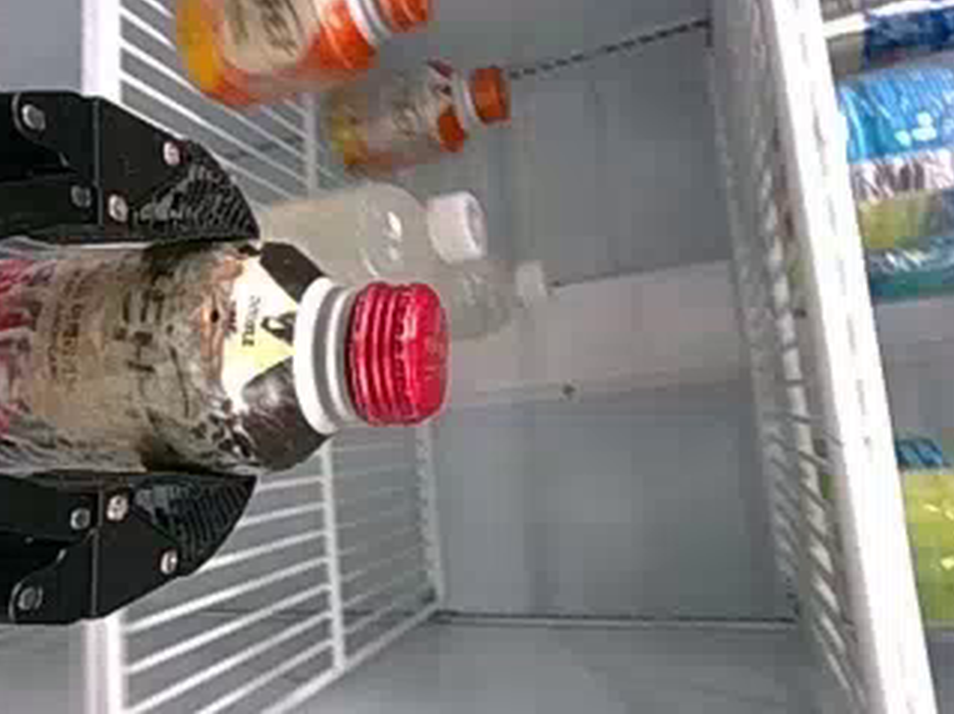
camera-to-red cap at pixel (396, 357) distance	168 millimeters
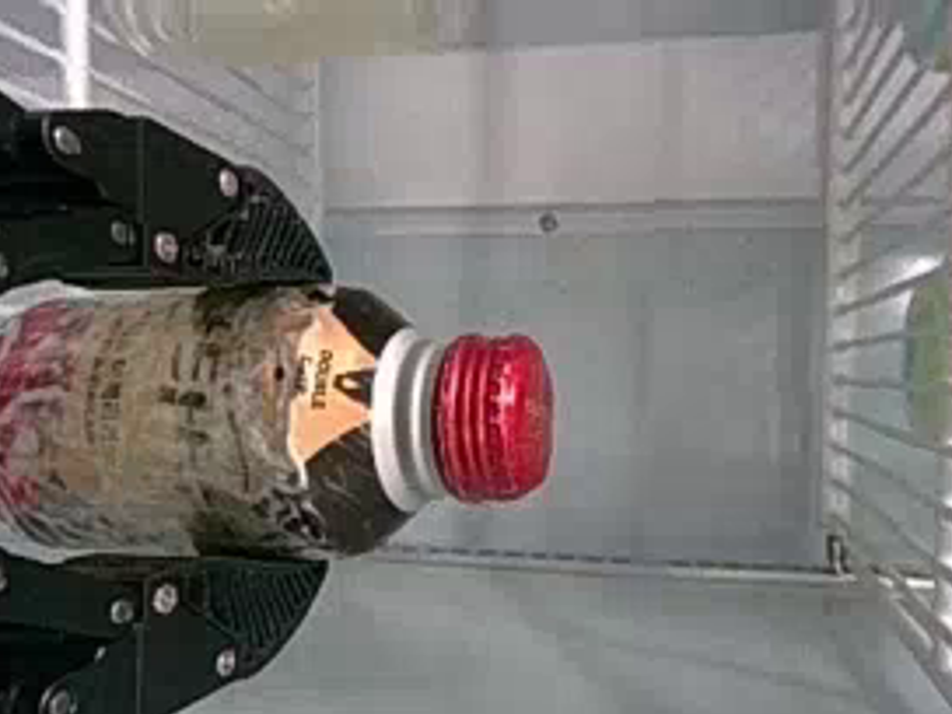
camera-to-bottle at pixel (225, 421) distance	163 millimeters
